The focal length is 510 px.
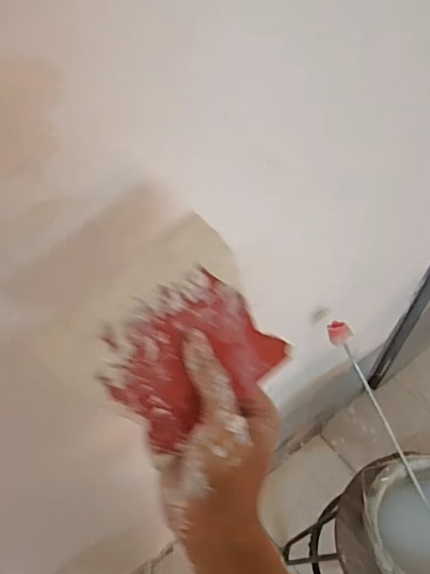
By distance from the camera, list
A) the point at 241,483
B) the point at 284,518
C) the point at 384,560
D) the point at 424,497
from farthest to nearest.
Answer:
1. the point at 284,518
2. the point at 424,497
3. the point at 384,560
4. the point at 241,483

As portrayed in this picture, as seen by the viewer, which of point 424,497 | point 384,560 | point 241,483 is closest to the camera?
point 241,483

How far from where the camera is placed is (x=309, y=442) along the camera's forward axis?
1.378 meters

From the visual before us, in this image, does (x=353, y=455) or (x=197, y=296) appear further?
(x=353, y=455)

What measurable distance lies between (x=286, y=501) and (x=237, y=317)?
1.214 m

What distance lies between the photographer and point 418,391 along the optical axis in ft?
4.752

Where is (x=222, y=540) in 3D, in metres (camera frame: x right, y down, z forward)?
(0.004, 0.143, 0.272)

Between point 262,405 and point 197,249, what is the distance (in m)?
0.101

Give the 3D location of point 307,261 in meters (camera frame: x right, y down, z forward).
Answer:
(0.133, -0.033, 0.762)

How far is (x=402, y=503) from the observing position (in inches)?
32.11

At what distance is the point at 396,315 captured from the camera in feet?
3.725

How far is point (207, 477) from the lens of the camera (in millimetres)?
264

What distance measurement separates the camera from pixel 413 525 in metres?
0.795

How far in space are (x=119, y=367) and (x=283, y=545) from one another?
1.159m

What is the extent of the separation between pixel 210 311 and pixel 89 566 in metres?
0.831

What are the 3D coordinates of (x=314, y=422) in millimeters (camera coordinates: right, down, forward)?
(267, 369, 1360)

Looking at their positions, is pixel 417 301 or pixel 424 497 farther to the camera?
pixel 417 301

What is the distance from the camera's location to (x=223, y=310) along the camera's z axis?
0.307 metres

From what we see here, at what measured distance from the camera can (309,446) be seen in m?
1.376

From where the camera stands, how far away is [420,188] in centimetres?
77.2

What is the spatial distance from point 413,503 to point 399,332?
488mm

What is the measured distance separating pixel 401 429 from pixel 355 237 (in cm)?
84.8
